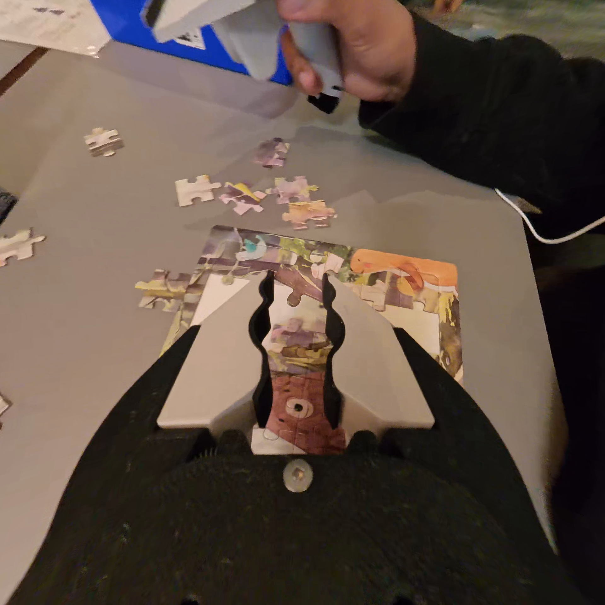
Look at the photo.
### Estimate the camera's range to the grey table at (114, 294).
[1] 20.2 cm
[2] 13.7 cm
1

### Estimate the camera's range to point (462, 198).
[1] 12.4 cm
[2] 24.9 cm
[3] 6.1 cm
2

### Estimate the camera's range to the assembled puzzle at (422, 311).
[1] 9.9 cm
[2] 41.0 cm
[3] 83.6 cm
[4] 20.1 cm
4

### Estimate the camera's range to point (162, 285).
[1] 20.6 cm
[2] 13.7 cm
1

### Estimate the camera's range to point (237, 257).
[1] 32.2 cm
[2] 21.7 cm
2

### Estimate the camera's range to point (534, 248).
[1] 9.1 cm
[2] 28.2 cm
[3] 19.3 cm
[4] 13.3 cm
2

